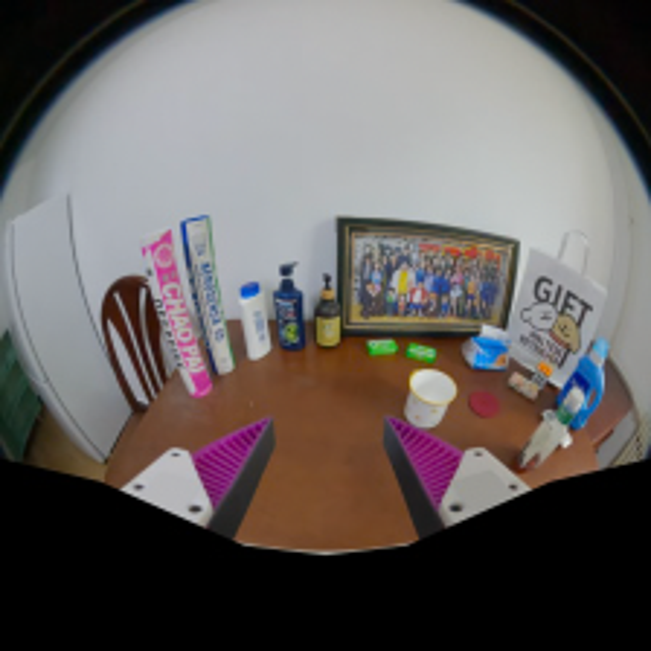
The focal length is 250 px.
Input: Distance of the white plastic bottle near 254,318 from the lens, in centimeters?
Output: 60.6 cm
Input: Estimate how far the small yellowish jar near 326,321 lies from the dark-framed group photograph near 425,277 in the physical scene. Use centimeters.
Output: 31.7 cm
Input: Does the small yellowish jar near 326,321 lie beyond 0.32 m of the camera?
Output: yes
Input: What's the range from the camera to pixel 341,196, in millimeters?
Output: 649 mm
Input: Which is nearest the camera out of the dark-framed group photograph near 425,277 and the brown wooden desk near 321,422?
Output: the brown wooden desk
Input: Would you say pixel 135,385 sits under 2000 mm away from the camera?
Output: yes
